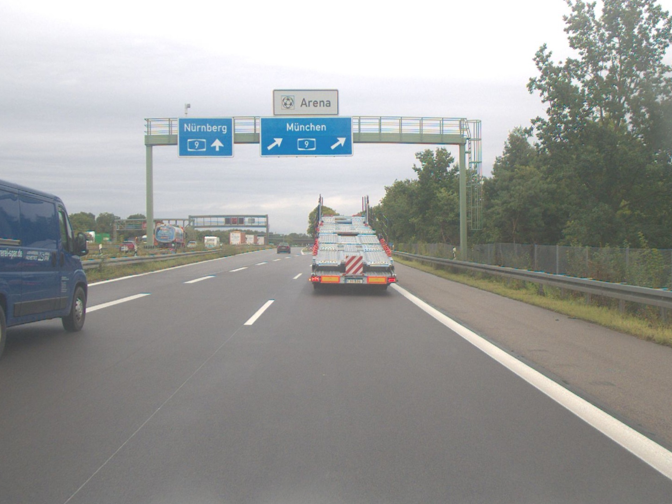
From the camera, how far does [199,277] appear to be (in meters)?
30.4

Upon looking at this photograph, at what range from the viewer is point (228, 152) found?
4393cm

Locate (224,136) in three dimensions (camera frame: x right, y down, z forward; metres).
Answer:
(-6.56, -6.47, 43.89)

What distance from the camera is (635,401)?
7437 mm

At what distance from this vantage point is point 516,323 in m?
14.5

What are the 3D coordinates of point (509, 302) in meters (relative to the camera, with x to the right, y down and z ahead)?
(4.54, 1.25, 19.43)

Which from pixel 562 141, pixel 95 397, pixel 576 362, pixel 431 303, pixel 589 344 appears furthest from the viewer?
pixel 562 141

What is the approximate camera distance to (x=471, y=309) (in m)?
17.4

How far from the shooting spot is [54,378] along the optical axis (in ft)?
27.1

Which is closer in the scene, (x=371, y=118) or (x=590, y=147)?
(x=590, y=147)

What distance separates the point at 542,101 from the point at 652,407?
25.6m

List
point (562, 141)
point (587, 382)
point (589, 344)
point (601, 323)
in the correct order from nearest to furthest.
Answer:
point (587, 382), point (589, 344), point (601, 323), point (562, 141)

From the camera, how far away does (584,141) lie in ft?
96.5

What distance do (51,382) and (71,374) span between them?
0.56 metres

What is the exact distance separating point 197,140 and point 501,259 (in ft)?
70.2

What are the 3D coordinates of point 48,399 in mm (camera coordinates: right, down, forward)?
(-2709, 1325, 7077)

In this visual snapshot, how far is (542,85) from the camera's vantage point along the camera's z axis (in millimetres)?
28560

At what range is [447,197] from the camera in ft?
247

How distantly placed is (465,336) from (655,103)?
19.2 metres

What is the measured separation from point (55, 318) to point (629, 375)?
8014mm

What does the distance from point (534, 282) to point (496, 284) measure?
3.03 metres

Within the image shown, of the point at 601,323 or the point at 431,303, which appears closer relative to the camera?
the point at 601,323

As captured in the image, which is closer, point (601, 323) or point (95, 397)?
point (95, 397)
